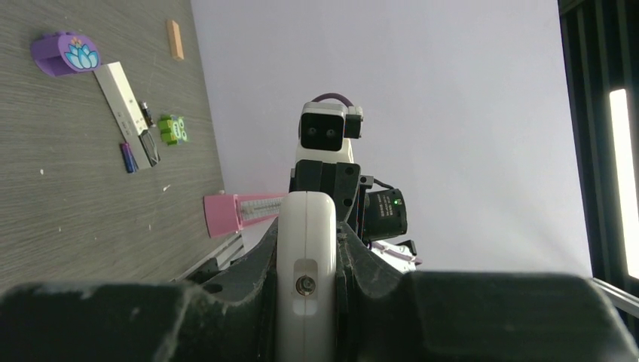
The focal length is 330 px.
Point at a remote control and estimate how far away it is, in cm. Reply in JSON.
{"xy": [121, 93], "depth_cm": 44.2}
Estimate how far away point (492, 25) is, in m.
0.82
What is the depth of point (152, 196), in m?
0.52
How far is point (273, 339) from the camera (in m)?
0.09
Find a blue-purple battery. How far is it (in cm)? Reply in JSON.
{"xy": [129, 157], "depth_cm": 46.5}
